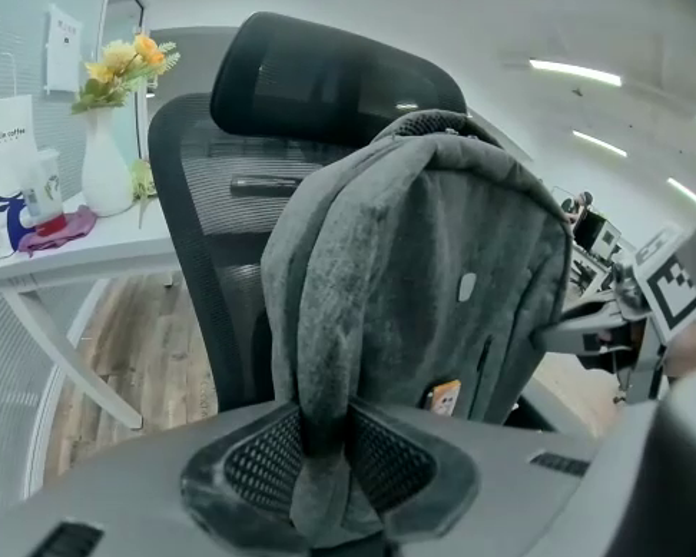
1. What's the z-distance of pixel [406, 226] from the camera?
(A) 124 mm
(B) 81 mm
A
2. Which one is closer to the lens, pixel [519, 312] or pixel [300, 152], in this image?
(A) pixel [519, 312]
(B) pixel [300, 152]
A
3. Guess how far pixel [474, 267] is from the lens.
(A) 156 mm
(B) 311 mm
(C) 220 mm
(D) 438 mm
A
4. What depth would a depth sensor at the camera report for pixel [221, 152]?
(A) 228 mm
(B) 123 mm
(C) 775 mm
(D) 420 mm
A
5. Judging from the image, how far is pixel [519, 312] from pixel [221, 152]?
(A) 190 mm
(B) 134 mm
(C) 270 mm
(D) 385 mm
D
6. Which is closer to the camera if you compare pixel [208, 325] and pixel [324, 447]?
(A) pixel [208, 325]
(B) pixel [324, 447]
B
